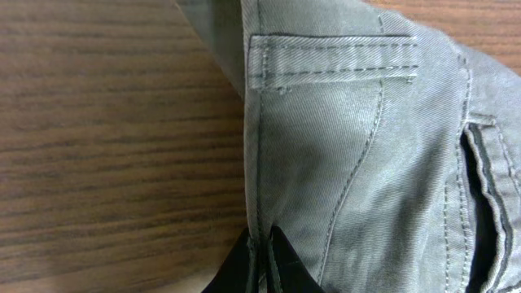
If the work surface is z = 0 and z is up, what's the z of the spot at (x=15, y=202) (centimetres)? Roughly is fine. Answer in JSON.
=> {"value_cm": 0}
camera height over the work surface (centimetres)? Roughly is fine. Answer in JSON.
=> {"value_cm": 11}
